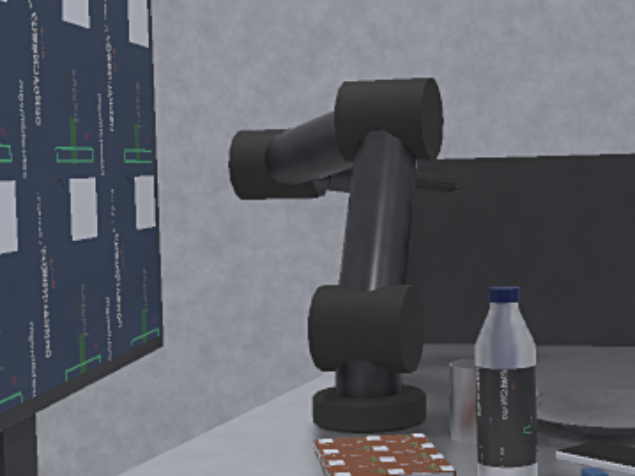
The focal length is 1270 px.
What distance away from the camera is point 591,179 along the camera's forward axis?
2.007m

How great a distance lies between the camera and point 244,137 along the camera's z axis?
1.803m

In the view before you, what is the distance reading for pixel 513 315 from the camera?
1.179m

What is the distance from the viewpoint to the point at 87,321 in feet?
3.061

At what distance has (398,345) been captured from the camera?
1415 millimetres

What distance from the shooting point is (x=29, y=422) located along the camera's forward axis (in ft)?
2.774

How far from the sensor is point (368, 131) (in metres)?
1.527
